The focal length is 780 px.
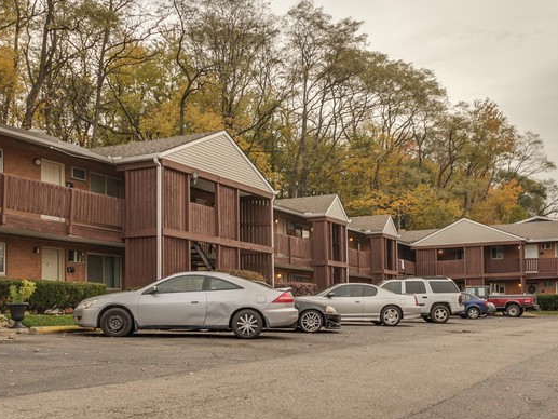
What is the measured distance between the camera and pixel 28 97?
1538 inches

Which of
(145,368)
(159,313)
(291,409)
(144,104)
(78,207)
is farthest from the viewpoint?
(144,104)

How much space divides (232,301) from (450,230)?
42784 millimetres

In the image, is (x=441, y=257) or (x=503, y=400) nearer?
(x=503, y=400)

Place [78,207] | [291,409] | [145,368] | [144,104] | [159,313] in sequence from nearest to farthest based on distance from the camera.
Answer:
[291,409] < [145,368] < [159,313] < [78,207] < [144,104]

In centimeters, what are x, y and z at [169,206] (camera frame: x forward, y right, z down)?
(2707, -378, -9)

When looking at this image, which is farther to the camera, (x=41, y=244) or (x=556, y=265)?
(x=556, y=265)

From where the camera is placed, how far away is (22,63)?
143 ft

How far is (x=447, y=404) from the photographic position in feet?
29.3

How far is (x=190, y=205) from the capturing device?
1119 inches

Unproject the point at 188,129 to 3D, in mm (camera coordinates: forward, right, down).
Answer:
(47754, -5556, -4929)

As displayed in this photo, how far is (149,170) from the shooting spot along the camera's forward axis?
88.0 feet

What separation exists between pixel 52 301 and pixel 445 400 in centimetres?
1480

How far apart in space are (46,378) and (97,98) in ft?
111

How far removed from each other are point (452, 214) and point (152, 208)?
41.3m

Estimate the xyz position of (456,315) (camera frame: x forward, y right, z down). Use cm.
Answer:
(4100, 934, 561)

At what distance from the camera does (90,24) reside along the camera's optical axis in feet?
130

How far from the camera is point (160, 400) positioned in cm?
864

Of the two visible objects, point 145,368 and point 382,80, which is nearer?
point 145,368

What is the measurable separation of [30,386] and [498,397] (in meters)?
5.67

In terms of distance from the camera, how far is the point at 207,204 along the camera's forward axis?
33560 millimetres

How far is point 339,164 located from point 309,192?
375cm

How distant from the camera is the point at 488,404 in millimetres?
8971
